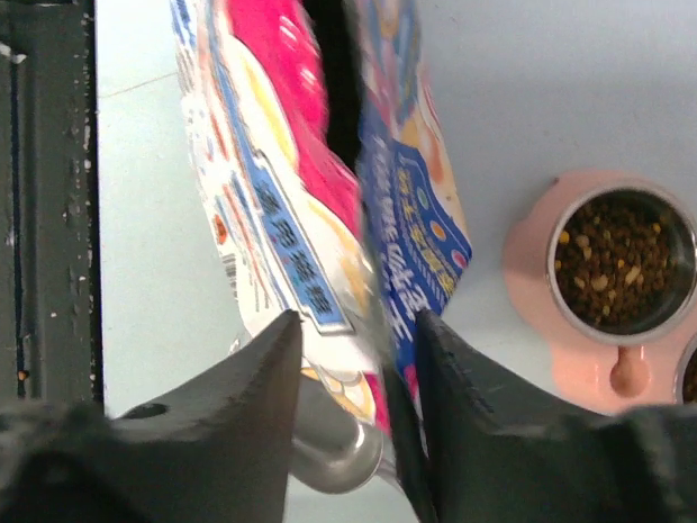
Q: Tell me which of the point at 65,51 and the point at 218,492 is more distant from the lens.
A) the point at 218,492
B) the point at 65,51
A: B
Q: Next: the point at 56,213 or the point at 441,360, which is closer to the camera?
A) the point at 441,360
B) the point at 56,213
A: A
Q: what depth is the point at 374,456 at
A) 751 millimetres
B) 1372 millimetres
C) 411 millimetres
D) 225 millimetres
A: C
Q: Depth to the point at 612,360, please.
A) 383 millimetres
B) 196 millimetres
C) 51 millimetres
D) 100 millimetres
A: A
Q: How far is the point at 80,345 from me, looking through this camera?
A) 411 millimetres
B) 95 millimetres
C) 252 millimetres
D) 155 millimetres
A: A
